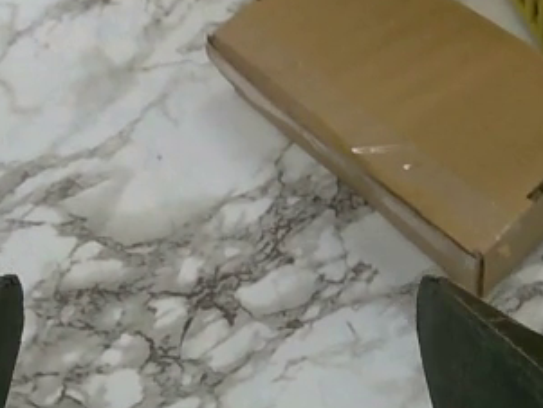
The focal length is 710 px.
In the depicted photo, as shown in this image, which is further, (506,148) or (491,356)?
(506,148)

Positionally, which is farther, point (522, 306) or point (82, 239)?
point (82, 239)

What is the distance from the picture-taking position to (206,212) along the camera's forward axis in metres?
0.379

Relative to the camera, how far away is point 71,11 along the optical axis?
0.476 m

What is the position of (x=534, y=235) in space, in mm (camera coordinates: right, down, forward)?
(115, 14, 313)

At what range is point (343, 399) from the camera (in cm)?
31.9

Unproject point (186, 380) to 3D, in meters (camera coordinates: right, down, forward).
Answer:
(-0.041, 0.084, 0.338)

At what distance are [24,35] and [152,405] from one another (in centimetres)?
27.7

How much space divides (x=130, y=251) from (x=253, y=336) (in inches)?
3.35

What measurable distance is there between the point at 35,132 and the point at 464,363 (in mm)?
365

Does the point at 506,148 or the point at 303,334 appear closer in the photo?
the point at 506,148

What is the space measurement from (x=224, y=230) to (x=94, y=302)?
0.078 meters

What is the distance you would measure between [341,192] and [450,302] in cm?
23.7

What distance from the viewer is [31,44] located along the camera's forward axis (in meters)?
0.469

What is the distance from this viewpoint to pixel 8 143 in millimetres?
432

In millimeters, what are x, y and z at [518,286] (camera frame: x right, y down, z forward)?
(113, 38, 327)

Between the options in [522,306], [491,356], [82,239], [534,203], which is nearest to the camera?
[491,356]

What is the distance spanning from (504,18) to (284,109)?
0.148m

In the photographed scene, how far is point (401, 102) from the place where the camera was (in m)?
0.324

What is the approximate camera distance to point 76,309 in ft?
1.208

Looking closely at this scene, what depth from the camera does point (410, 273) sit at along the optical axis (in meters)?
0.340

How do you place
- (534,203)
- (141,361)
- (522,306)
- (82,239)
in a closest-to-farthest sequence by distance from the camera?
(534,203), (522,306), (141,361), (82,239)

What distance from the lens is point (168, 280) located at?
0.365m
